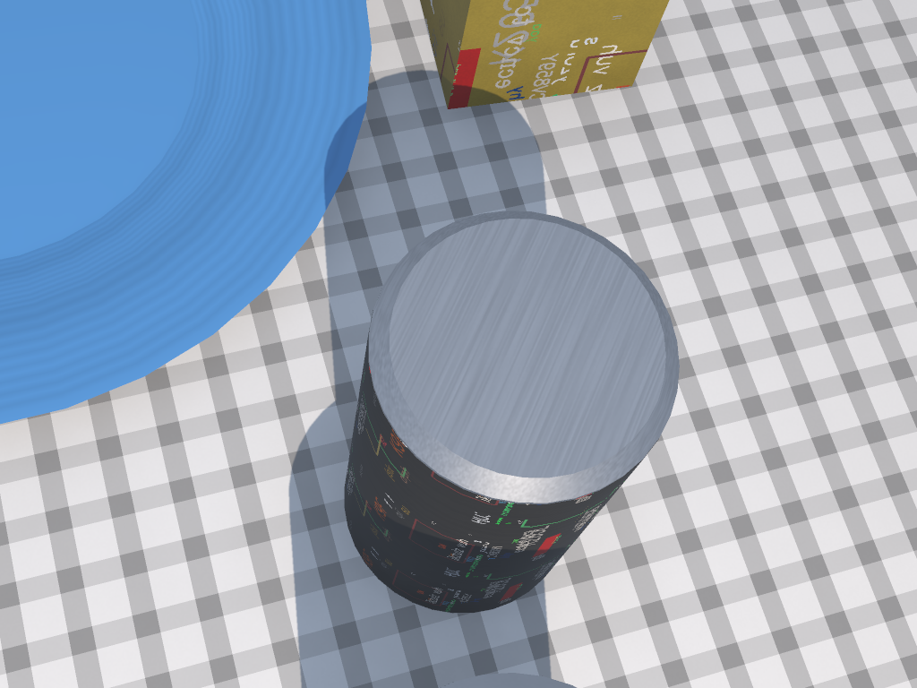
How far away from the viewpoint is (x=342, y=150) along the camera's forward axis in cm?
40.8

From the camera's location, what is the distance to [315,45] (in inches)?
16.69

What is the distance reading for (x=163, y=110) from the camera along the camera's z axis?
1.372 ft

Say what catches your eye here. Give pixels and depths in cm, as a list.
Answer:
- can (501, 405): 26.7 cm

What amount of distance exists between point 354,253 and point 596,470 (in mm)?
167

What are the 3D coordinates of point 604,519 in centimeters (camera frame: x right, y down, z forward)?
(4.3, 5.1, 38.9)

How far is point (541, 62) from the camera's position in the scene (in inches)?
16.57

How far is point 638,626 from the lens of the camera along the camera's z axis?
378 mm

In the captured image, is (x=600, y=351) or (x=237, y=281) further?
(x=237, y=281)

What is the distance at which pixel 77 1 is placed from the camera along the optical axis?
1.409 feet

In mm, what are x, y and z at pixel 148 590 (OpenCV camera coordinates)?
(-86, 68, 365)

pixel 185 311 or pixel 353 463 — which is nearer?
pixel 353 463

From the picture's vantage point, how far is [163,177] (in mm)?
407

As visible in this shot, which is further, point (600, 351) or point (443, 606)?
point (443, 606)

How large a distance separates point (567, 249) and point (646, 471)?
13.2 cm

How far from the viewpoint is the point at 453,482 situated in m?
0.264

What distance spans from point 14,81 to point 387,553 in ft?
0.647

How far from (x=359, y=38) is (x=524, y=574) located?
18.7 centimetres
